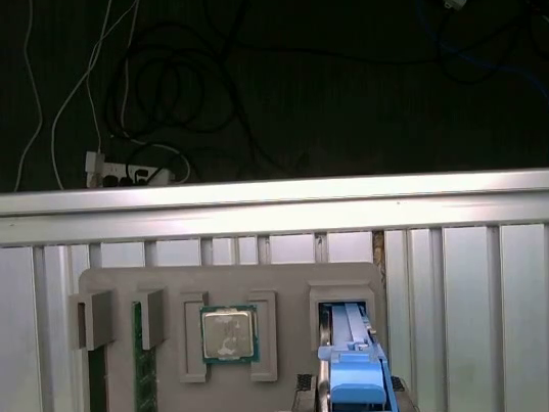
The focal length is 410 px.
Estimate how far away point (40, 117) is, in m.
1.132
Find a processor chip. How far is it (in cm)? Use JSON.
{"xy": [228, 325], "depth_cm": 26.2}
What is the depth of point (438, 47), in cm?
109.6
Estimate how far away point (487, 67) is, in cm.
109.9
